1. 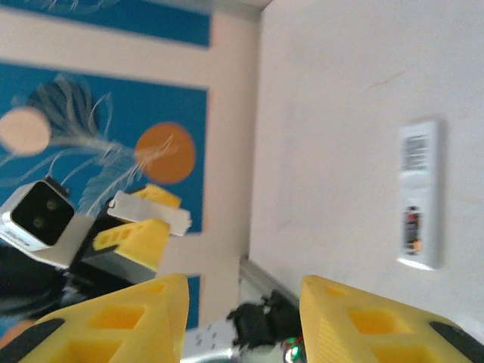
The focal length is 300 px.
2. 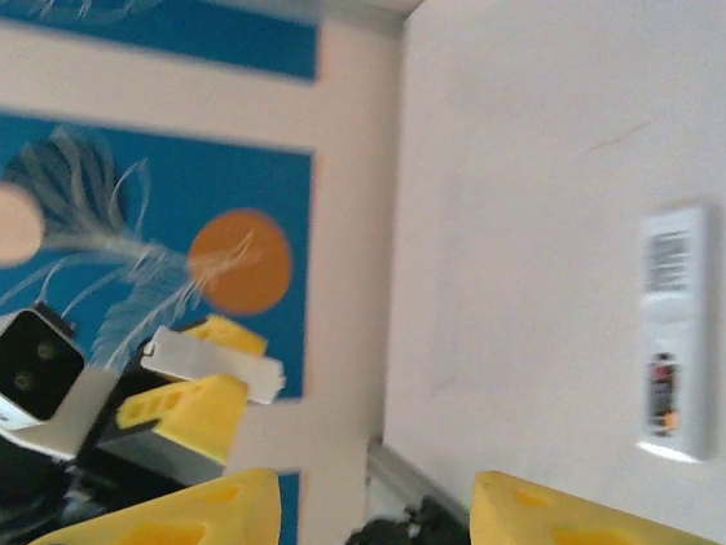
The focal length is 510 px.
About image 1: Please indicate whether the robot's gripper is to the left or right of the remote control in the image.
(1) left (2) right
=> (1) left
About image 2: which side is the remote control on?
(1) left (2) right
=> (2) right
